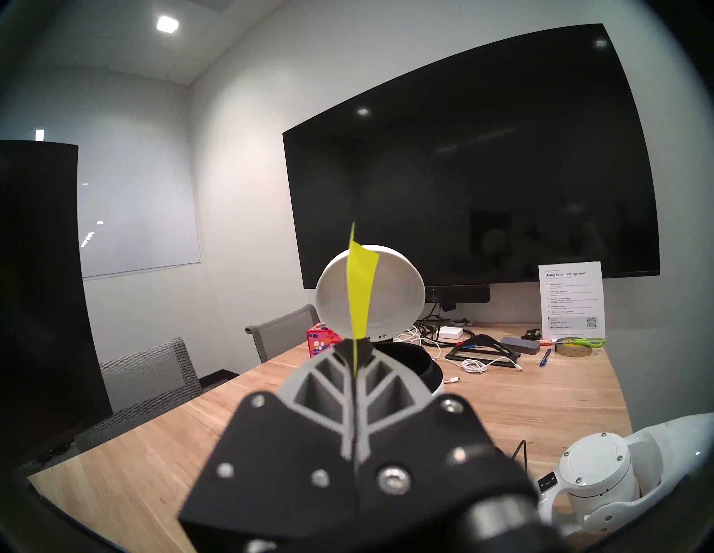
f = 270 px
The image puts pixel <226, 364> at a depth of 2.60 m.
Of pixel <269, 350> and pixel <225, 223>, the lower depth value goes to pixel <269, 350>.
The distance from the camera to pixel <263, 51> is 1.76 m.
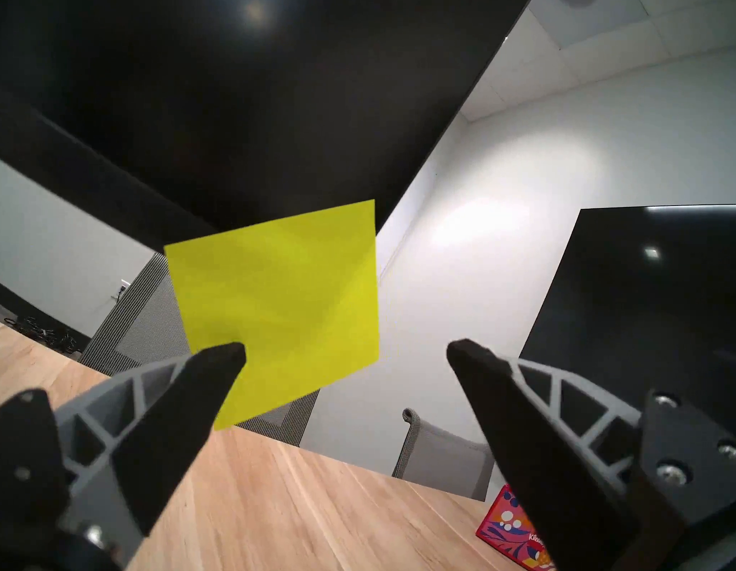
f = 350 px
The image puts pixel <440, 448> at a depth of 0.95 m.
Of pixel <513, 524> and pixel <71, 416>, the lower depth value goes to pixel <71, 416>.
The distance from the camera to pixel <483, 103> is 2.66 m.
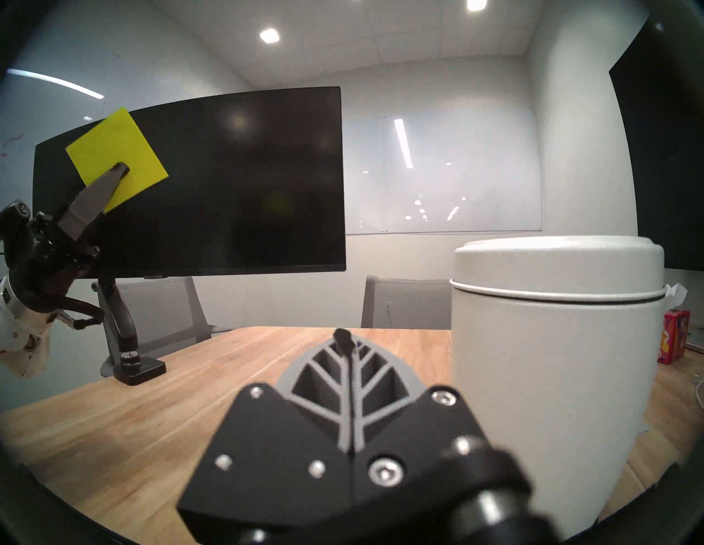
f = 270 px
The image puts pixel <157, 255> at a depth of 0.51 m.
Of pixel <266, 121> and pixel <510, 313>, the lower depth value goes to pixel <510, 313>.
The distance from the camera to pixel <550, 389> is 0.14 m.
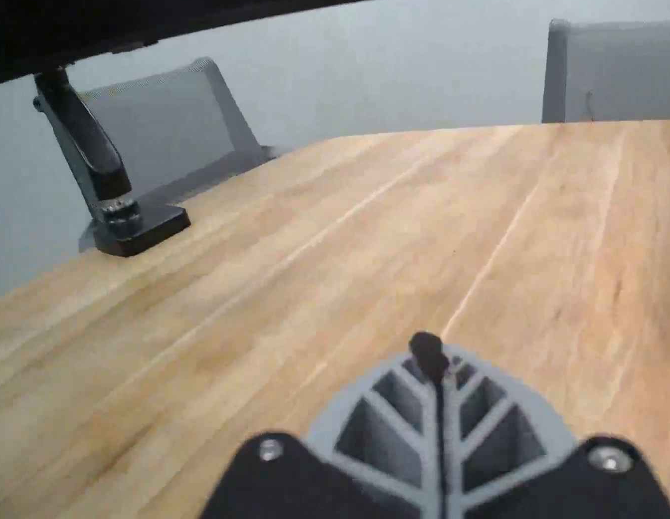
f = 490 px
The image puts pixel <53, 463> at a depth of 0.30 m.
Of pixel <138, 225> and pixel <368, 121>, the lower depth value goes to pixel <138, 225>.
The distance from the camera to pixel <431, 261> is 0.43 m.
